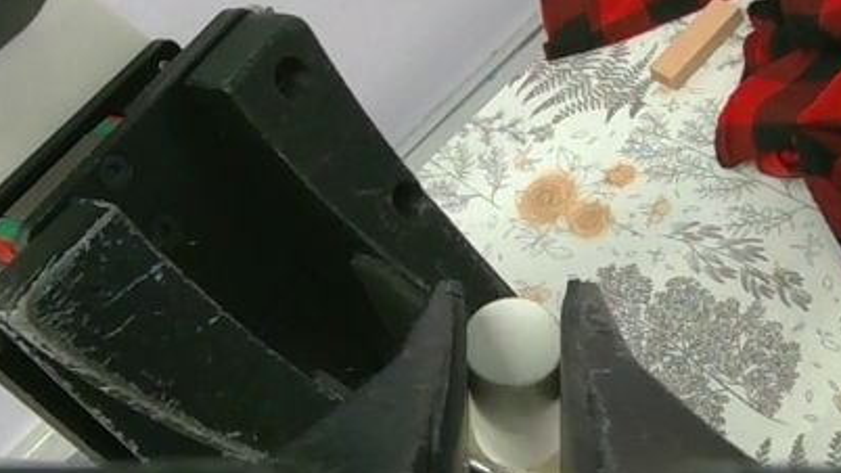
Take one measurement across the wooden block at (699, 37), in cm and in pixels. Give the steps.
Physical size ≈ 8.0 cm
Endpoints: (659, 82), (731, 3)
Size in pixels = sqrt((731 - 659)^2 + (82 - 3)^2) = 107 px
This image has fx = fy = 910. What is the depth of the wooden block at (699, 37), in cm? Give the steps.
Depth = focal length * physical size / size in pixels = 910 * 8.0 / 107 = 68.0 cm
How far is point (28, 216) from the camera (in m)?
0.139
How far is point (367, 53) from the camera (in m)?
0.764
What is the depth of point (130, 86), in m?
0.160
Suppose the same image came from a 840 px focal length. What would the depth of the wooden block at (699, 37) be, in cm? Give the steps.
Depth = focal length * physical size / size in pixels = 840 * 8.0 / 107 = 62.8 cm
